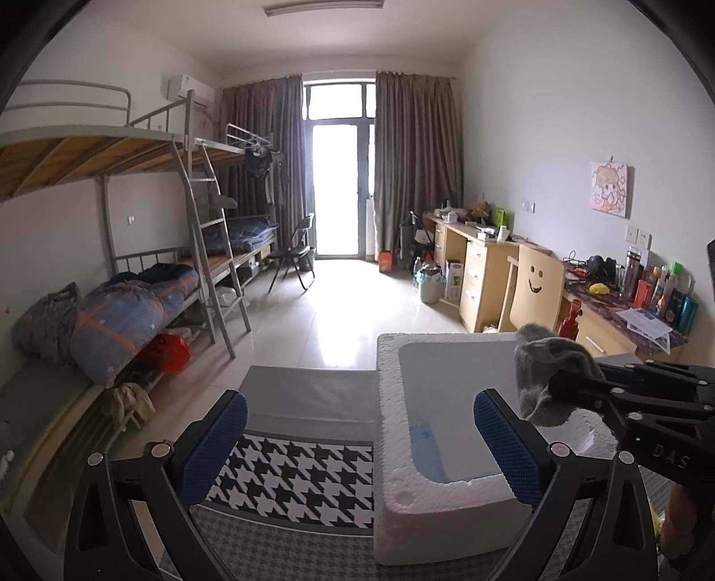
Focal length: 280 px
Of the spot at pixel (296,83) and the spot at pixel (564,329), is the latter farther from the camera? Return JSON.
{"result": false}

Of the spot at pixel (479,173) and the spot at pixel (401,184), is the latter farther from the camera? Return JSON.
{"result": true}

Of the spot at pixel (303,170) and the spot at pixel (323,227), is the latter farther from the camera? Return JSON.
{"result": true}

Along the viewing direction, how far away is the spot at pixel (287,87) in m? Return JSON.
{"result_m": 2.67}

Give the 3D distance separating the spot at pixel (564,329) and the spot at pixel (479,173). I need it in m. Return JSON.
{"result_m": 3.11}

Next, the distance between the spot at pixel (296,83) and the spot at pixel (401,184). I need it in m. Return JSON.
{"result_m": 2.05}

